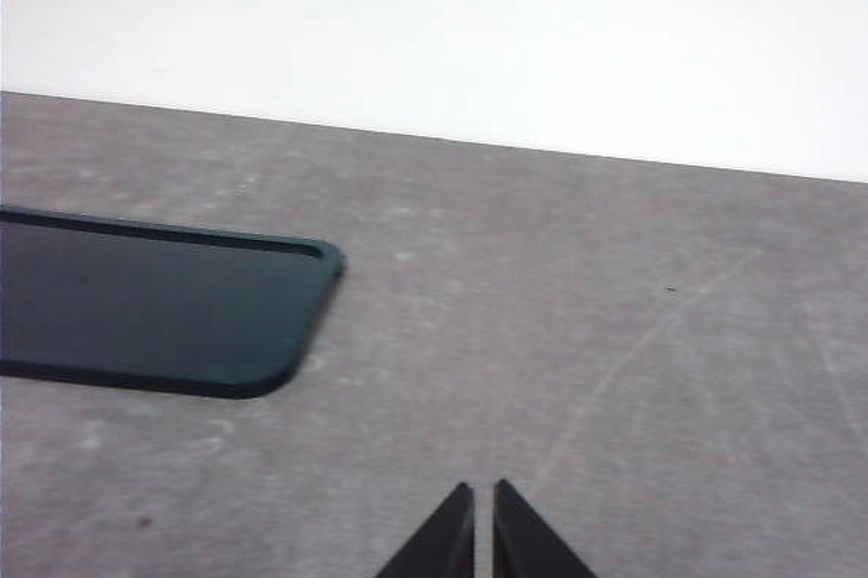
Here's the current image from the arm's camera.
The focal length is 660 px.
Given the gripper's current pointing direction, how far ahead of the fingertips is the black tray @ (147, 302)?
246 millimetres.

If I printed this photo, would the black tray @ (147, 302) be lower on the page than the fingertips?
No.

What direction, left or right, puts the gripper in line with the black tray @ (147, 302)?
Left.

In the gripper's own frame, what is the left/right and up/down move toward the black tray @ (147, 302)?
Left: 184 millimetres and down: 37 millimetres.

